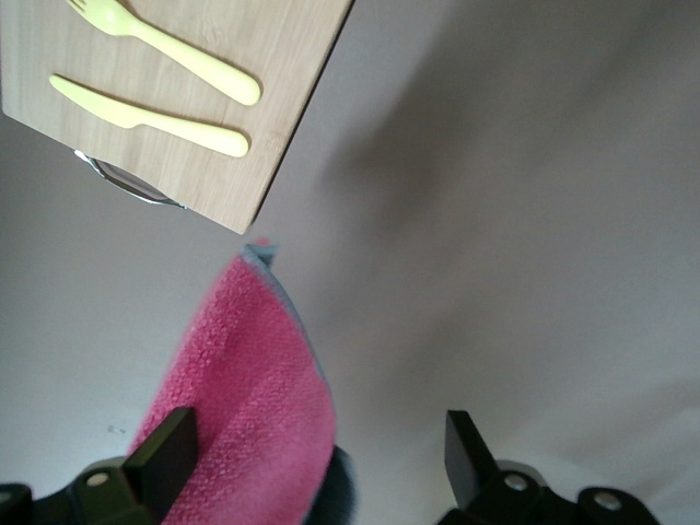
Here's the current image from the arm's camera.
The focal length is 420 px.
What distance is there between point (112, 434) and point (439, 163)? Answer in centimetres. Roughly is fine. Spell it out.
Seventy-one centimetres
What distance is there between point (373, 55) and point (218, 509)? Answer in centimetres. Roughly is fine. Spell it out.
Thirty-one centimetres
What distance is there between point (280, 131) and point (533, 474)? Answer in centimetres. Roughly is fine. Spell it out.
Fifty-seven centimetres
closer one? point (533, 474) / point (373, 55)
Point (373, 55)
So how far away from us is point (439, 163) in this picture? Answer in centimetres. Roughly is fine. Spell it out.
Thirty-six centimetres
